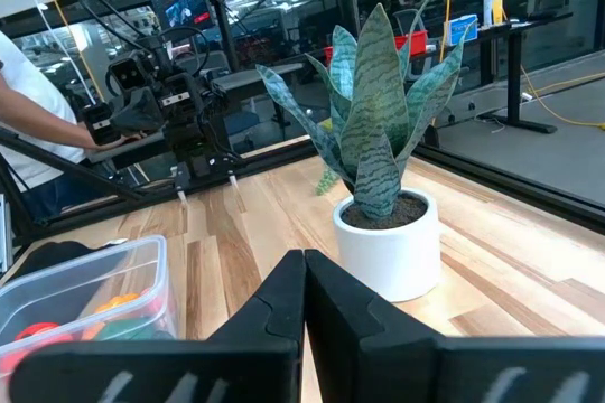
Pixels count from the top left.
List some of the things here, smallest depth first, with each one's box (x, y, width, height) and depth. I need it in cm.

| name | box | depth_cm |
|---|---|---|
| potted snake plant | [258, 4, 205, 298] | 30.2 |
| blue box | [447, 15, 31, 31] | 231.2 |
| black standing desk | [411, 12, 162, 135] | 258.1 |

